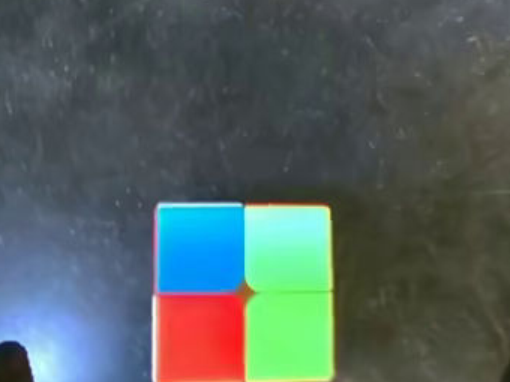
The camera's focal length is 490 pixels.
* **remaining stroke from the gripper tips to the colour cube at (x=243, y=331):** 0.028m
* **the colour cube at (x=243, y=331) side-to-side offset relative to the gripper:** left by 0.007m
